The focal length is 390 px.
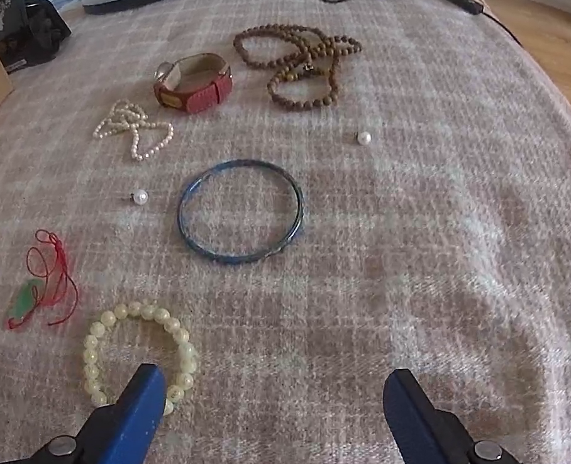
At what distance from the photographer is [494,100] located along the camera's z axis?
0.856ft

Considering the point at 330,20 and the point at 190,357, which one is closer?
the point at 190,357

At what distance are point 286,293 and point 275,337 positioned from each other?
2.3 centimetres

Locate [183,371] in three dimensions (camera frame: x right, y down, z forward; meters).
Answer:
(-0.045, 0.061, 0.158)

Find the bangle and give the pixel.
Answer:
(241, 219)

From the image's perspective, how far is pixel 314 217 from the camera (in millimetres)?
206

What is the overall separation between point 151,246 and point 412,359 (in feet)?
0.47

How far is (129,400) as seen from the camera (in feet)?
0.29

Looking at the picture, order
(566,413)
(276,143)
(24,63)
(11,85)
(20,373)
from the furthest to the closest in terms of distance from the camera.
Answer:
(24,63)
(11,85)
(276,143)
(20,373)
(566,413)

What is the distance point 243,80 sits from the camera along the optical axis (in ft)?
0.94

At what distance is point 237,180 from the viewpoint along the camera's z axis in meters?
0.22

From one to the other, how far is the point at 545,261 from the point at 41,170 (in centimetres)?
34.1

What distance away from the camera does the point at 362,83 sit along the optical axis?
0.27m

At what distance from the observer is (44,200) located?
0.754 ft

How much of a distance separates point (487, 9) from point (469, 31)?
0.14m

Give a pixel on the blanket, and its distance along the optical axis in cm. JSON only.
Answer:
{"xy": [425, 271], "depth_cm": 18.0}

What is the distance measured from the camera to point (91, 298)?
0.18 meters

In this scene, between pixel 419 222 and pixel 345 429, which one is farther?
pixel 419 222

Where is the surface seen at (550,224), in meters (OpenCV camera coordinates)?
(0.160, -0.008, 0.194)
